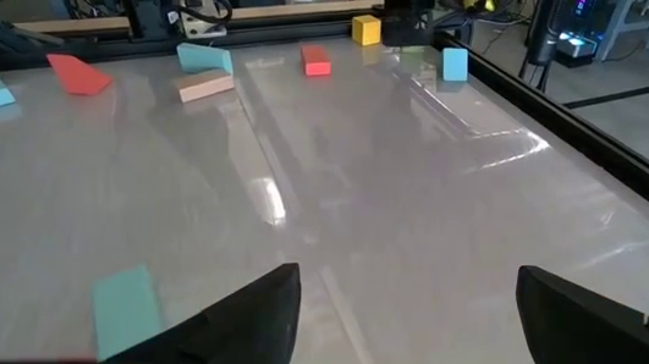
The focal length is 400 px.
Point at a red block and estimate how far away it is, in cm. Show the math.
Position in the image: (83, 81)
Opposite edges: (66, 91), (83, 61)
Size in pixels = √((83 - 66)² + (91 - 61)²) = 34 px
Physical size ≈ 3.7 cm
Depth = focal length × physical size / size in pixels = 400 × 3.7 / 34 = 43.5 cm
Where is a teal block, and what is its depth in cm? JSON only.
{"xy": [127, 318], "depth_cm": 21.4}
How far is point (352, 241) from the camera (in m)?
0.28
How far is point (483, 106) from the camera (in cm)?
44.3
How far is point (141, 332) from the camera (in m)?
0.21
